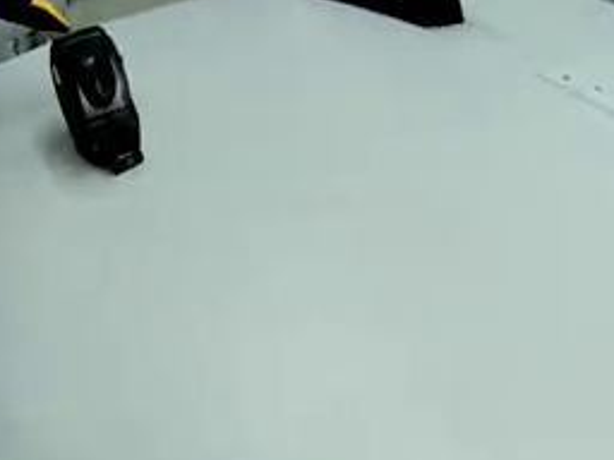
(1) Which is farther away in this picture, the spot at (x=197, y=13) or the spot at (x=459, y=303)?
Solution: spot at (x=197, y=13)
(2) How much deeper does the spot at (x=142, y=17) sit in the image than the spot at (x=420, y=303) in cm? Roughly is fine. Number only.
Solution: 36
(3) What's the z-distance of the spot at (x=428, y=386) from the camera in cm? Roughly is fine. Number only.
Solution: 20
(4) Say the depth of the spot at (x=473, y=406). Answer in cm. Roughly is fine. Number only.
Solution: 20
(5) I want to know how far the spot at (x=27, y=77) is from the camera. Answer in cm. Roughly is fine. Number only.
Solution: 49
